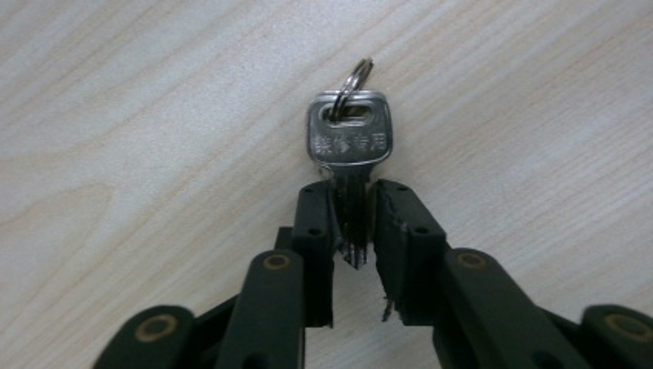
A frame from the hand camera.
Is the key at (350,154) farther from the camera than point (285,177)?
no
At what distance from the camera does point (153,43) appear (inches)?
Depth: 4.0 in.
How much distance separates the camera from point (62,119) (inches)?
That's 4.2 in.
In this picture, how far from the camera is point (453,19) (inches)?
Somewhere near 3.9 in.
